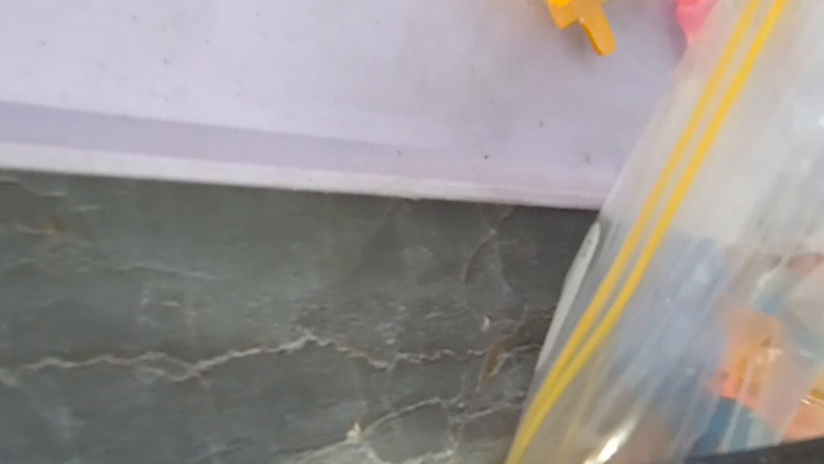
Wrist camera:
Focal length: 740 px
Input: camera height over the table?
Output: about 117 millimetres
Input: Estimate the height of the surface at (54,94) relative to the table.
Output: about 0 millimetres
